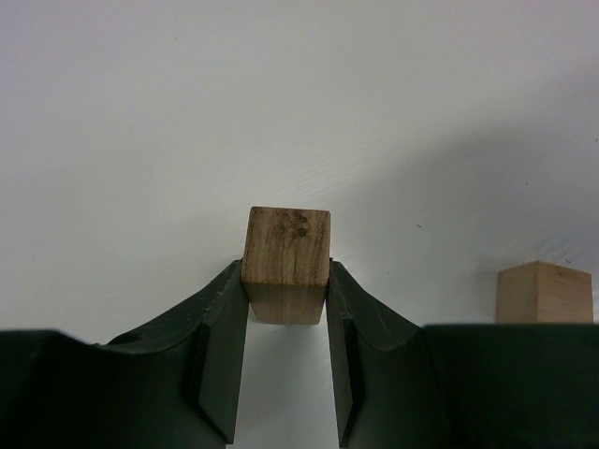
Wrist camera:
At which pixel can you see a wood cube, and how far away, in millimetres? Return JSON.
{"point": [286, 253], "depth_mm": 126}
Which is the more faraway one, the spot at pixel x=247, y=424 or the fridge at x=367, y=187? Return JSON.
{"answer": null}
